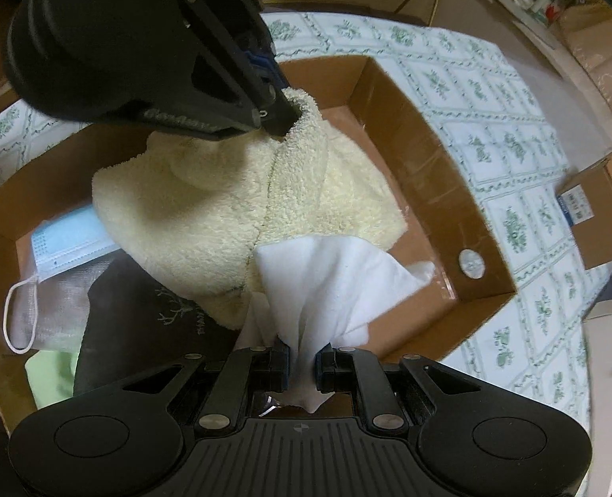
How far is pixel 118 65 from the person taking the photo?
38 mm

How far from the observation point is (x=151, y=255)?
13.3cm

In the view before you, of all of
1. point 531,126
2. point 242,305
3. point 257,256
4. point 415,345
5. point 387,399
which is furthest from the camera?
point 531,126

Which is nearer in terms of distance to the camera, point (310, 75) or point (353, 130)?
point (310, 75)

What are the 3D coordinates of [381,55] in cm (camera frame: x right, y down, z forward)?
(9.1, -23.1, 29.3)

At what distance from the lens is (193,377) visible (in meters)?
0.072

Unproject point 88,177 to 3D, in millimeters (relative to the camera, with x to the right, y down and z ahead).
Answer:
(-159, -55, 172)

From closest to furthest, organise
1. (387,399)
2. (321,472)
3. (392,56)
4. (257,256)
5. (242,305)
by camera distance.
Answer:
(321,472), (387,399), (257,256), (242,305), (392,56)

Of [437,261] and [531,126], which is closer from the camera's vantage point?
[437,261]

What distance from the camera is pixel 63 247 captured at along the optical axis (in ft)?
0.451

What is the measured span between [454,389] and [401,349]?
0.421ft

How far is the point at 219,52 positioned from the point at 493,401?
11.6 cm

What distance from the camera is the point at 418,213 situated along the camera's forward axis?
229 mm

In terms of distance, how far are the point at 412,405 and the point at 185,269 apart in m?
0.114

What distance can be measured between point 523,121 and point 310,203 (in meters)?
0.424

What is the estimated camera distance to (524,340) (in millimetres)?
229

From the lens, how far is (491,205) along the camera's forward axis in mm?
266

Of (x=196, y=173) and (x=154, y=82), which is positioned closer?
(x=154, y=82)

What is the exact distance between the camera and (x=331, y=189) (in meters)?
0.168

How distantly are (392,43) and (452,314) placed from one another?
33.2 cm

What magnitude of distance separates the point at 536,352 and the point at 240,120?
1.094 ft

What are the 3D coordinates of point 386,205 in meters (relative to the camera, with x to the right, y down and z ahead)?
(0.055, -0.030, 0.200)

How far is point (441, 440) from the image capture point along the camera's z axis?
46mm
